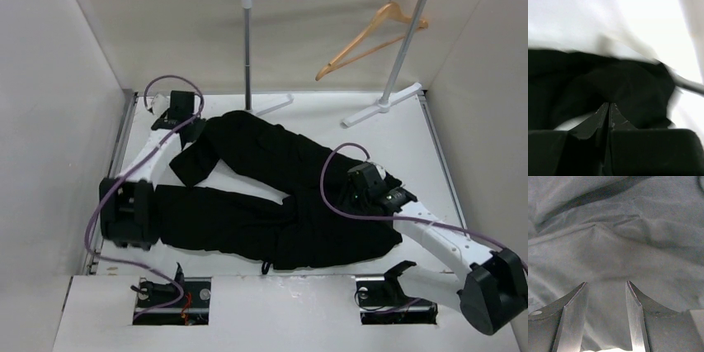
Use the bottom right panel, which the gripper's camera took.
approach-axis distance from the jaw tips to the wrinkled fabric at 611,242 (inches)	1.8
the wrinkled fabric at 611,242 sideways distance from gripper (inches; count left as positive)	-0.2
